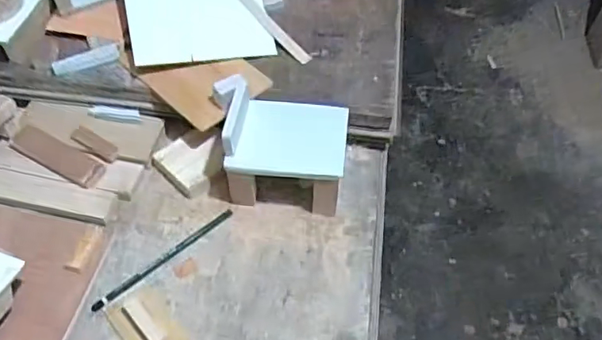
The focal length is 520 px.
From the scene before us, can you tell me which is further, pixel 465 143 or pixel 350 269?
pixel 465 143

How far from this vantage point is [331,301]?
49.9 centimetres

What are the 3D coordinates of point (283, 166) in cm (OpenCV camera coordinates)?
(-1.7, -0.4, 51.8)

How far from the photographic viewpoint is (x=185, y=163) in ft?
1.887

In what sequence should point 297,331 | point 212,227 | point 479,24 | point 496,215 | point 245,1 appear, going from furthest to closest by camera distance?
point 479,24
point 496,215
point 245,1
point 212,227
point 297,331

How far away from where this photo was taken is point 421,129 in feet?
5.532

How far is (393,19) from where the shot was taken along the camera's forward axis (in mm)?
668

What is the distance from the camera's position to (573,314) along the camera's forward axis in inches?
52.12

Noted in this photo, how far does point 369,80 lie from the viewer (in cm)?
60.5

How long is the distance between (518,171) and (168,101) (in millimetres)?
1297

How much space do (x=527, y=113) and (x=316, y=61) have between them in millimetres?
1299

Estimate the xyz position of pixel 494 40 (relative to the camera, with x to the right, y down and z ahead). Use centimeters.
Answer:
(72.2, -48.4, 196.9)

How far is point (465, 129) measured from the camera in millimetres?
1706

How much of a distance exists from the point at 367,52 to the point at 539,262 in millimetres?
1017

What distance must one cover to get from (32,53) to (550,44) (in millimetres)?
1873

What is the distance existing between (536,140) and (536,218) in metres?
0.281

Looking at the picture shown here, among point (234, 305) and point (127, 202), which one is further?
point (127, 202)

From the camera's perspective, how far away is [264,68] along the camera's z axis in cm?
60.8

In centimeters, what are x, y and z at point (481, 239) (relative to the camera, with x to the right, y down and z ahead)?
(49.3, 18.9, 144.3)

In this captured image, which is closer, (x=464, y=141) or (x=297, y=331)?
(x=297, y=331)

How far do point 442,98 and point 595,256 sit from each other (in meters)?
0.663

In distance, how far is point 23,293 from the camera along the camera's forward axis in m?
0.483

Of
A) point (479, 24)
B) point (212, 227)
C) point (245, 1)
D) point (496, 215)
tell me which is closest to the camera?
point (212, 227)
